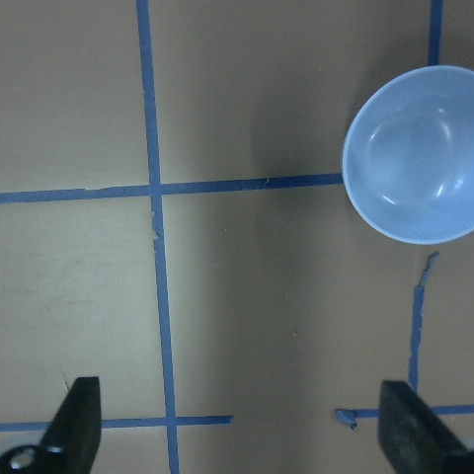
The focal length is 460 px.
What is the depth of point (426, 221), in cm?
38.6
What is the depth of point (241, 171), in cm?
41.0
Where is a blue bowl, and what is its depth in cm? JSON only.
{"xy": [422, 150], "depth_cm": 39.7}
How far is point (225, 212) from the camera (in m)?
0.419
